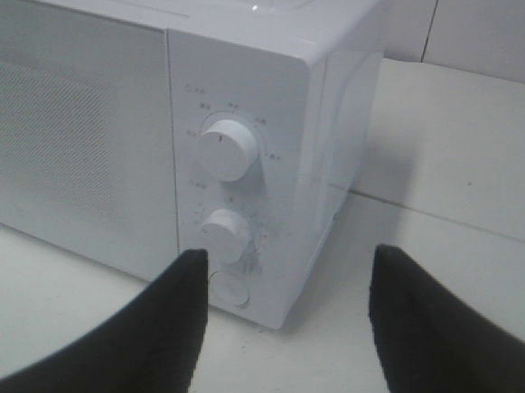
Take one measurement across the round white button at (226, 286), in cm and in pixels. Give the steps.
Physical span ≈ 3.4 cm
Endpoints: (213, 275), (245, 303)
Span in the image = √((245 - 213)² + (303 - 275)²) = 43 px
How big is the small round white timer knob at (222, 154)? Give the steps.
Physical span ≈ 3.8 cm
Endpoints: (207, 170), (248, 129)
Span in the image = √((248 - 207)² + (170 - 129)²) = 58 px
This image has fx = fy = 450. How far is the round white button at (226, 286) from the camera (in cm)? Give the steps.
Depth = focal length · physical span / span in the image = 450 · 3.4 / 43 = 35.6 cm
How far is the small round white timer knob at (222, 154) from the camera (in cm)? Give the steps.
Depth = focal length · physical span / span in the image = 450 · 3.8 / 58 = 29.5 cm
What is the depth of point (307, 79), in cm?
25.6
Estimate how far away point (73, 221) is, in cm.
40.0
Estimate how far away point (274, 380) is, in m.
0.354
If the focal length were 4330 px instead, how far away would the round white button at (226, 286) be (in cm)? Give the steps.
Depth = focal length · physical span / span in the image = 4330 · 3.4 / 43 = 342.4 cm
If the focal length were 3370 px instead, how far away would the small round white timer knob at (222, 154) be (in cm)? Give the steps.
Depth = focal length · physical span / span in the image = 3370 · 3.8 / 58 = 220.8 cm
